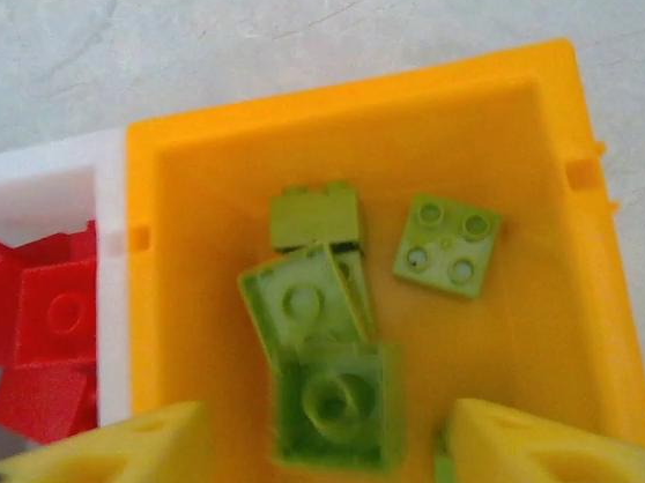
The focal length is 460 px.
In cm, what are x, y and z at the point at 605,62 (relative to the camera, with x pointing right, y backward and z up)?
(11.3, -18.2, 7.1)

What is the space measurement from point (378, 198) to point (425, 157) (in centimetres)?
3.5

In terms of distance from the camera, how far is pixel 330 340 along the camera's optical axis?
0.146 meters

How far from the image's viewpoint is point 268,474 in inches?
6.78

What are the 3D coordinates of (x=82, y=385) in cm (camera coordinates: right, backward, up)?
(-9.2, -17.1, -5.5)

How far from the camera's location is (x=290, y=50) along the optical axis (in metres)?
0.213

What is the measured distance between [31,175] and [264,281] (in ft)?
0.256

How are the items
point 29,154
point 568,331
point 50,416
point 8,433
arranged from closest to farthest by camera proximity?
point 568,331 < point 29,154 < point 50,416 < point 8,433

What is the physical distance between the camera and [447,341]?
17.3 centimetres

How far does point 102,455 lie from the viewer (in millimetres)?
69

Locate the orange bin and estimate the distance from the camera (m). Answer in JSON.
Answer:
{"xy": [541, 356], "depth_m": 0.137}

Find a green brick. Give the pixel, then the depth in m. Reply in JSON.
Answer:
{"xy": [339, 400], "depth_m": 0.143}

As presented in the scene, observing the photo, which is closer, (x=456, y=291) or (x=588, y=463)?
(x=588, y=463)

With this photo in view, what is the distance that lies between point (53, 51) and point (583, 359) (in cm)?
28.1

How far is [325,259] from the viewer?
15.1 centimetres

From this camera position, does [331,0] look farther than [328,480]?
Yes

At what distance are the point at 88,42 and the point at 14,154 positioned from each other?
0.131 m

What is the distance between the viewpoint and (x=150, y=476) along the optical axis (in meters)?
0.065

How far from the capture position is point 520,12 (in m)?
0.192
